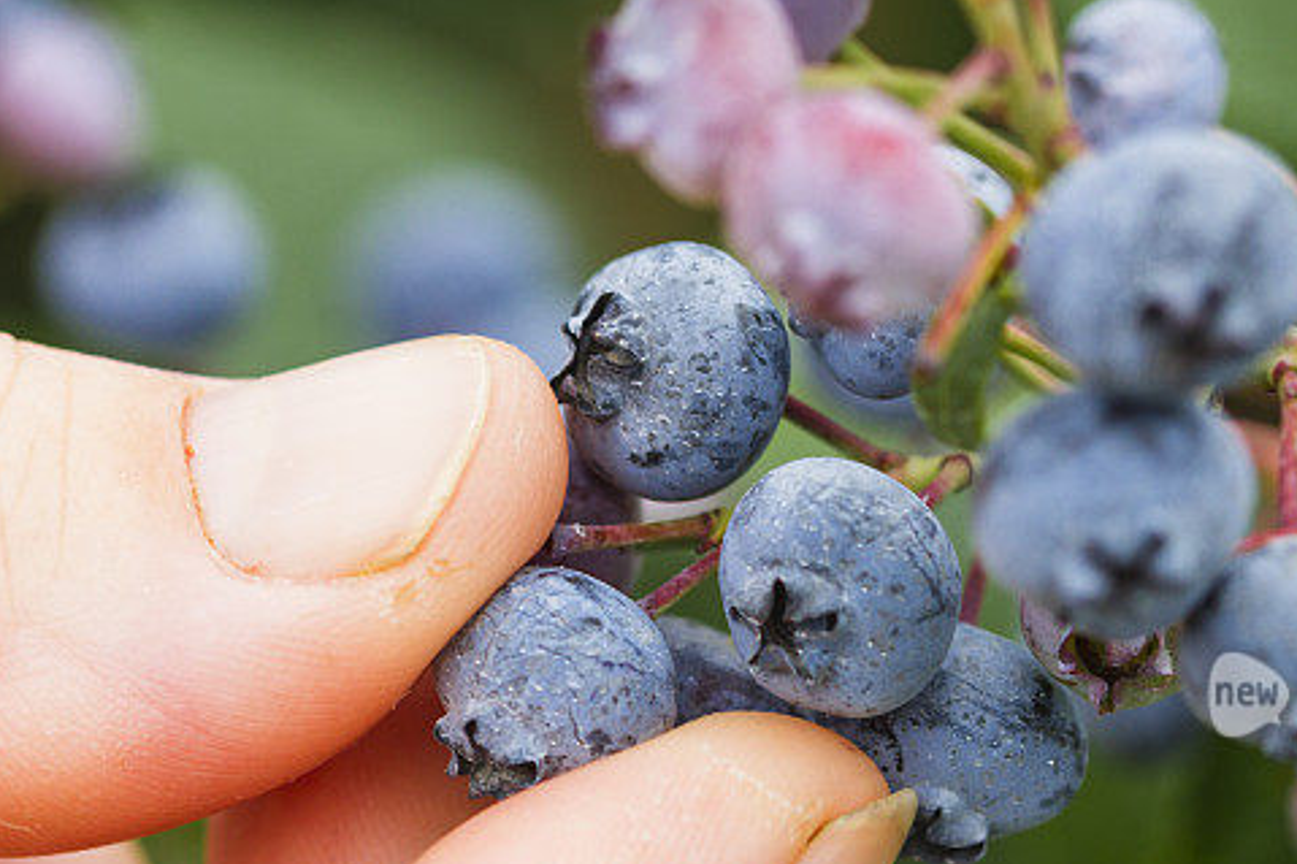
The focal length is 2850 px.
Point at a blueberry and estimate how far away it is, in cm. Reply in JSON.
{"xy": [1171, 261], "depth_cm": 12.1}
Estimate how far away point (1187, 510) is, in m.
0.126
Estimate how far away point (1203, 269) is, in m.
0.121
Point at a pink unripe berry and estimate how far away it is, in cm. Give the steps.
Pixel: (848, 209)
Opposite edges: (743, 139), (954, 277)
Size in the image = sqrt((954 - 743)^2 + (277 - 139)^2) = 252 px
Actual size: about 1.1 cm
Depth = focal length * actual size / size in the image = 2850 * 1.1 / 252 = 12.4 cm
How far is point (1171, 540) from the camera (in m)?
0.126
